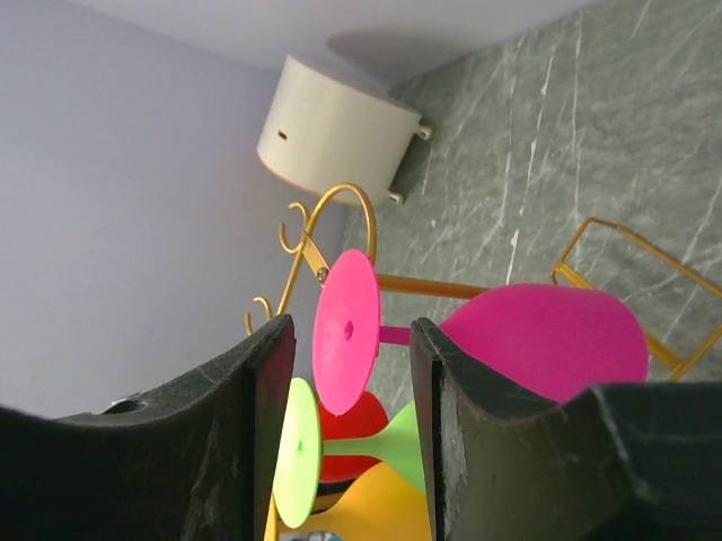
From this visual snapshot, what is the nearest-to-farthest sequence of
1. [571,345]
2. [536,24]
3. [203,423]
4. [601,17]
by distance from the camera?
[203,423], [571,345], [601,17], [536,24]

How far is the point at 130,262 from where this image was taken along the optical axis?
33.10 inches

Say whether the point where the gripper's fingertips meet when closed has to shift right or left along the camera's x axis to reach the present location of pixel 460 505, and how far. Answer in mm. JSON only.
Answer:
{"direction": "right", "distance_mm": 19}

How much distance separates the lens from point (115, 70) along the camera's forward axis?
79.1 centimetres

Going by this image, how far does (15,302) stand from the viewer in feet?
2.507

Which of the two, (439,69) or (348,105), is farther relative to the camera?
(439,69)

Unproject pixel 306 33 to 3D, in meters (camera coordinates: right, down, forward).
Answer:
(-0.104, -0.387, 0.728)

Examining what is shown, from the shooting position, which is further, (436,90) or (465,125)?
(436,90)

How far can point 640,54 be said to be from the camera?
454 millimetres

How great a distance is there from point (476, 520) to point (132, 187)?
0.905m

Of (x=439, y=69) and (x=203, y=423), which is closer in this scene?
(x=203, y=423)

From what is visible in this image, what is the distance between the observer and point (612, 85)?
477mm

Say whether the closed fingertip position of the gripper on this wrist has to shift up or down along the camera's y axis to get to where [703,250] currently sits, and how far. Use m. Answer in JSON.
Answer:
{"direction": "up", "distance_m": 0.031}

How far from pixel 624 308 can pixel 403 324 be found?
50.5 cm

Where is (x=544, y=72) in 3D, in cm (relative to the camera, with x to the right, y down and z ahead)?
(22.3, -24.9, 56.1)

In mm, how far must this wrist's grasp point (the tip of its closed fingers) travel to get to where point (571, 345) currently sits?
140

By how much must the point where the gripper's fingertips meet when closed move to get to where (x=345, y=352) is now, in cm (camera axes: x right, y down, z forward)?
(-0.8, 2.3, 5.8)

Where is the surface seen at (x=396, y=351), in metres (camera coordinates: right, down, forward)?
(0.046, 0.143, 0.758)

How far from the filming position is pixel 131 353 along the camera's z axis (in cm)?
86.2

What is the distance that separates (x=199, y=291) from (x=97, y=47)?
1.559ft

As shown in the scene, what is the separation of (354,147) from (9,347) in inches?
27.37

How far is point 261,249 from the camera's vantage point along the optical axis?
0.957 meters

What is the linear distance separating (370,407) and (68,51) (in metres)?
0.794

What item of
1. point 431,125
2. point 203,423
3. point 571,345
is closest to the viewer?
point 203,423

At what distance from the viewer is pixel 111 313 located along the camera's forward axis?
83.6 cm

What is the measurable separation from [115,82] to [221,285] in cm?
42.3

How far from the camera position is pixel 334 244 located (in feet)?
3.385
